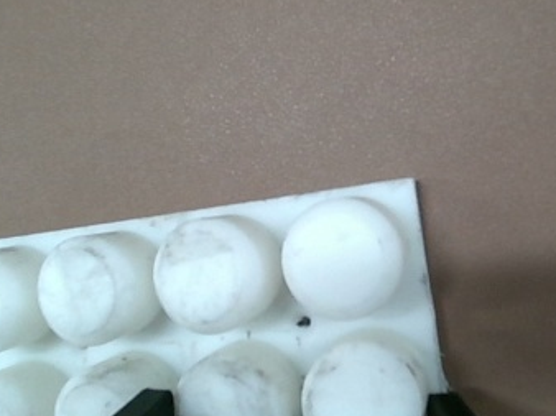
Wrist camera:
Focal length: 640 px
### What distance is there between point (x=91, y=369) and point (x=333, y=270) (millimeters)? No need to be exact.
about 70 mm

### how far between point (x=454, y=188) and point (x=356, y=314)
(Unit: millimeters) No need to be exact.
about 39 mm

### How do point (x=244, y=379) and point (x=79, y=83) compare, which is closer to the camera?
point (x=244, y=379)

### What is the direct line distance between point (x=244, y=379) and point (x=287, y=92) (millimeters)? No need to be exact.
about 73 mm

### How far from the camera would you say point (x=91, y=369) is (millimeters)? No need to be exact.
about 171 mm

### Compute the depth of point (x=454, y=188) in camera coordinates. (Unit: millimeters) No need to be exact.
about 152 mm

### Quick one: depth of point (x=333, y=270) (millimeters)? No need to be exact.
about 149 mm

